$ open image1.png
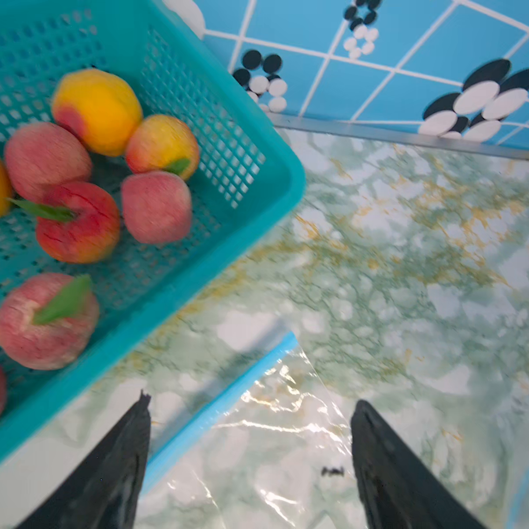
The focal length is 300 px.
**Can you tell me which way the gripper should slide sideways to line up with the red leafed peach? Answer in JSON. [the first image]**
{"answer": "left"}

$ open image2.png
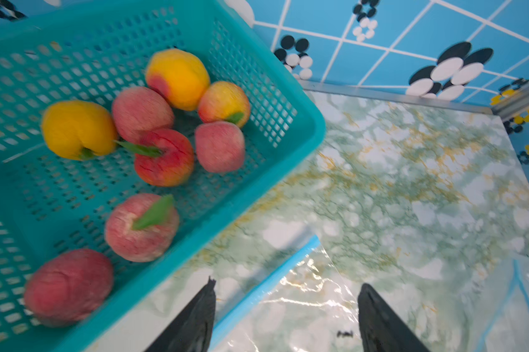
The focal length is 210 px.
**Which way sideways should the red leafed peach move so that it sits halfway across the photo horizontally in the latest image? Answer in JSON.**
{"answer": "right"}

